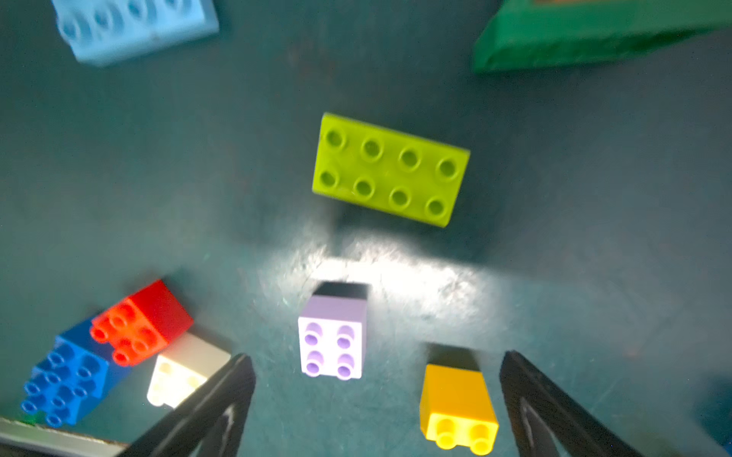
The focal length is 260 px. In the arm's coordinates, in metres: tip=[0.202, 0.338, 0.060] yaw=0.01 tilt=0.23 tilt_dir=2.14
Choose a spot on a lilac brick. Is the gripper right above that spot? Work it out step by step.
Lilac brick: pixel (332, 336)
Spot straight below the gripper: (383, 297)
Offset right in the picture ~ -0.024 m
Offset up in the picture ~ -0.012 m
Picture right, in the arm's axes = (cos(yaw), sin(yaw)) = (cos(0.01), sin(0.01)) = (1.000, 0.010)
Picture up, in the arm's axes = (-sin(yaw), cos(yaw)) = (-0.010, 1.000)
Move = offset right * picture right + offset up * picture up = -0.024 * (1.000, 0.010) + (-0.012) * (-0.010, 1.000) = (-0.024, -0.012) m
Goal = tip + move = (0.202, 0.338) + (-0.024, -0.012) = (0.178, 0.326) m
Distance to move = sqrt((-0.024)**2 + (-0.012)**2) = 0.027 m
Lined up (within 0.02 m)? 0.027 >= 0.02, so no
